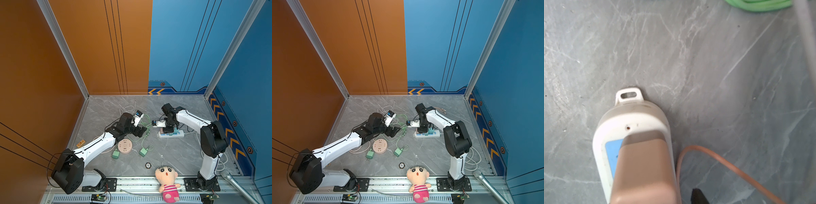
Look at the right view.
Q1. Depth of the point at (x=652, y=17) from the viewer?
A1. About 11.2 cm.

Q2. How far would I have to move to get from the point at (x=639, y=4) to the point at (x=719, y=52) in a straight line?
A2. About 6.5 cm.

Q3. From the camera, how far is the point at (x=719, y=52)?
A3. About 12.7 cm.

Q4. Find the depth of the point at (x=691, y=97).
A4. About 13.2 cm.

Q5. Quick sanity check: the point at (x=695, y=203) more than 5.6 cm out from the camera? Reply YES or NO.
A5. YES.

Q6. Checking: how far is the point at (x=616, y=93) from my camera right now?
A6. About 12.0 cm.

